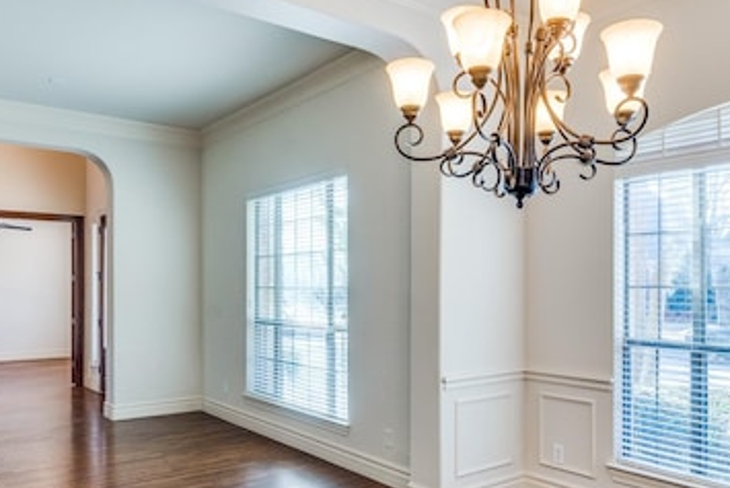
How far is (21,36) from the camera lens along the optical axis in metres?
4.52

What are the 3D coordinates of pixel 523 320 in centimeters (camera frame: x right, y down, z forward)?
(106, 52, 423)

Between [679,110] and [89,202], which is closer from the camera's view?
[679,110]

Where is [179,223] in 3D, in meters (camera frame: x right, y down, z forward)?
(-2.06, -0.21, 7.22)

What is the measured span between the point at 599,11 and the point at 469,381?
2.38 meters

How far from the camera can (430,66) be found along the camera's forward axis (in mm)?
2437

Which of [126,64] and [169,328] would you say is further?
[169,328]

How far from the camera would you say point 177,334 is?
7.14 metres

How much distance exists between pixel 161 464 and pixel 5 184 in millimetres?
6234

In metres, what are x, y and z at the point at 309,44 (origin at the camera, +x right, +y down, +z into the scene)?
(-0.39, -1.41, 4.67)

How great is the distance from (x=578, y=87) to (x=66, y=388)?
7901 mm

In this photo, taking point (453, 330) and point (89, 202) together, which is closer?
point (453, 330)

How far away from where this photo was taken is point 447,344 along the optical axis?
3.89 metres

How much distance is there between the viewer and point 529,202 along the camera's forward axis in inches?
167

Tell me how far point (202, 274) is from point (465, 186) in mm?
4170

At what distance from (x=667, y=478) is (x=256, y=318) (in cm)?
400

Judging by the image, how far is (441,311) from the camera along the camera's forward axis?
3.88 metres

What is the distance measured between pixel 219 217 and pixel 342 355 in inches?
103

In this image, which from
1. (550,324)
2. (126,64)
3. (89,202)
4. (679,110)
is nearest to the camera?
(679,110)

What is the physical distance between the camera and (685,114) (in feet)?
11.2

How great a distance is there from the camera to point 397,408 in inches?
175

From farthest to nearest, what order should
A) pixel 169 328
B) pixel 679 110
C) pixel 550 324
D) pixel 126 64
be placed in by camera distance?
pixel 169 328
pixel 126 64
pixel 550 324
pixel 679 110

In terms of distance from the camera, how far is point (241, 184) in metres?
6.54
